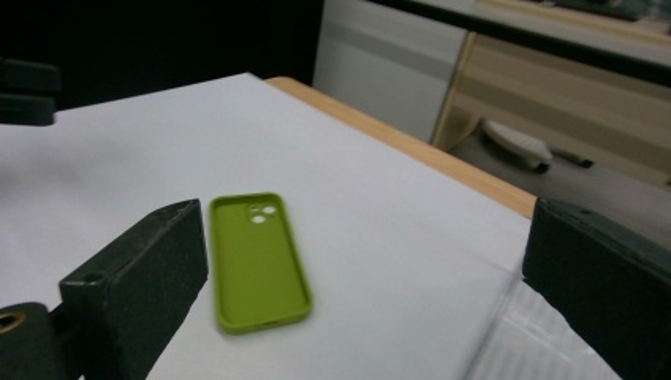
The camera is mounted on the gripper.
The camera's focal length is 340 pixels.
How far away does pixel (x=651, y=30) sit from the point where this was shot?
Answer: 1.068 m
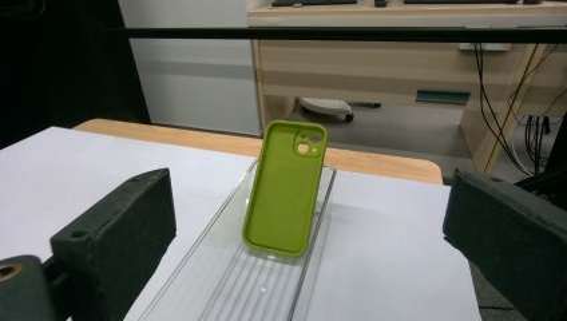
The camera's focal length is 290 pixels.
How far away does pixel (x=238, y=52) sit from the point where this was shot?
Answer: 1.511 m
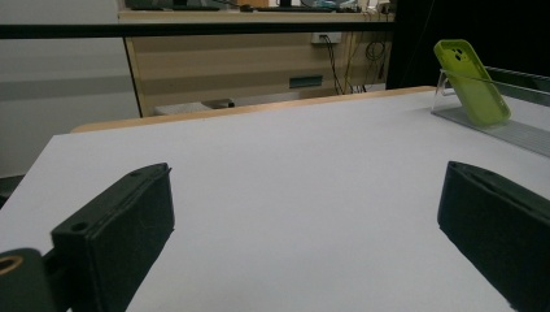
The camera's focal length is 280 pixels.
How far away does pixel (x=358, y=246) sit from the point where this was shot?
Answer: 0.209 m
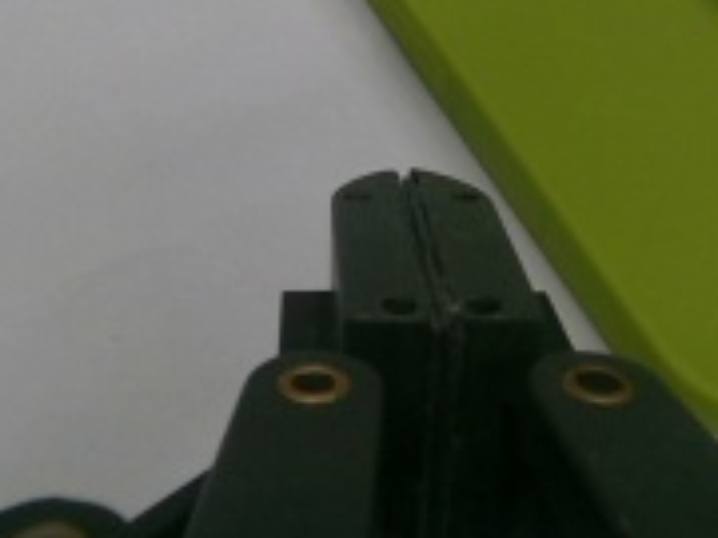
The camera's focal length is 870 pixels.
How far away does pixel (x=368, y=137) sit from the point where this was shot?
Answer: 0.174 m
